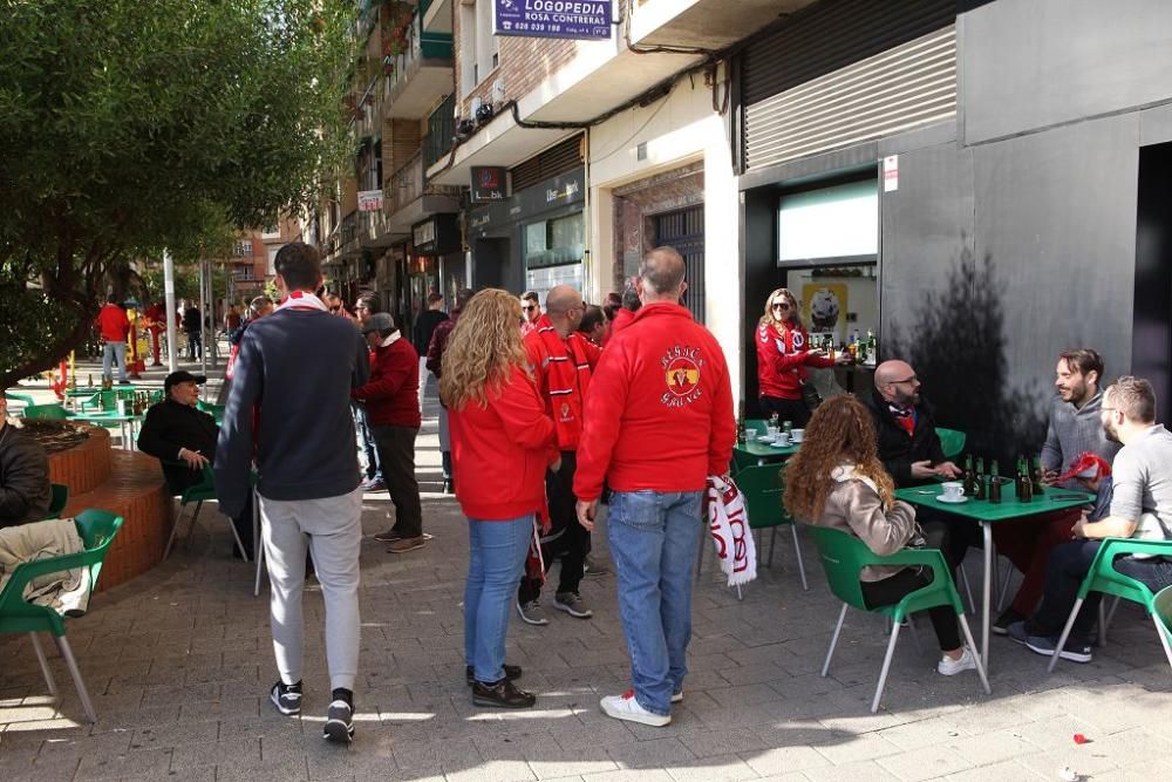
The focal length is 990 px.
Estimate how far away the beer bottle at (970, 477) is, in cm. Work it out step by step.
Opposite edges: (971, 453), (969, 495)
Actual span ≈ 21.9 cm
Span in the image = √((971 − 969)² + (495 − 453)²) = 42 px
Distance = focal length × actual span / span in the image = 990 × 21.9 / 42 = 516.2 cm
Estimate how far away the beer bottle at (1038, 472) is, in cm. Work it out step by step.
Opposite edges: (1036, 455), (1038, 494)
Actual span ≈ 20.1 cm
Span in the image = √((1038 − 1036)² + (494 − 455)²) = 39 px
Distance = focal length × actual span / span in the image = 990 × 20.1 / 39 = 510.2 cm
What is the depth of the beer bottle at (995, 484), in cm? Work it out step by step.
Opposite edges: (994, 461), (994, 502)
Actual span ≈ 20.7 cm
Span in the image = 502 − 461 = 41 px
Distance = focal length × actual span / span in the image = 990 × 20.7 / 41 = 499.8 cm
